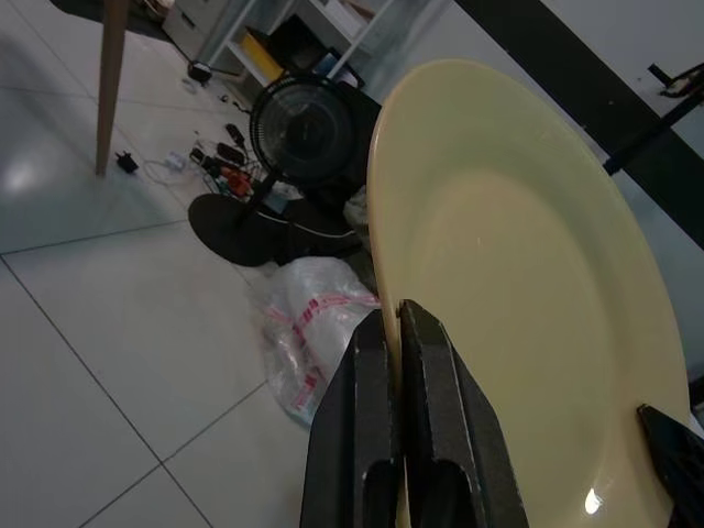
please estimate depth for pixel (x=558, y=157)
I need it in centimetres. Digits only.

18.6

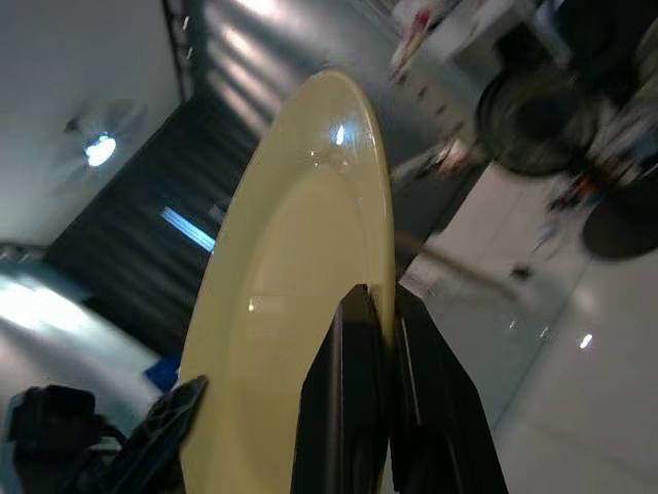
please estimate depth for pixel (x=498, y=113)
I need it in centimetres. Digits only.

107.5

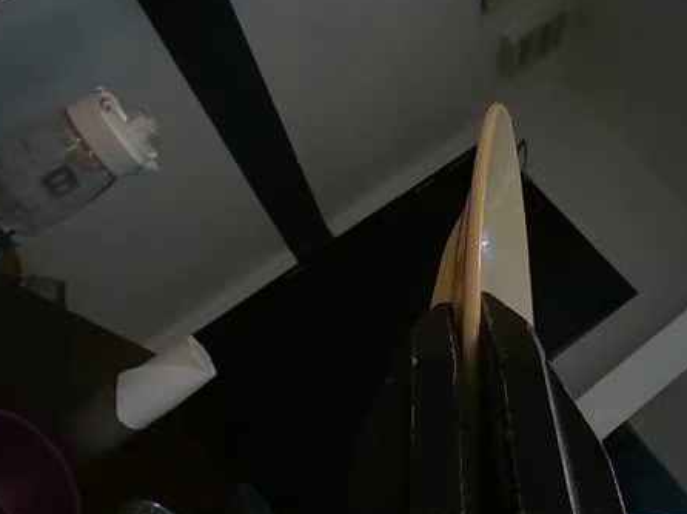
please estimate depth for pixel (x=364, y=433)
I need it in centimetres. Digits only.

8.1

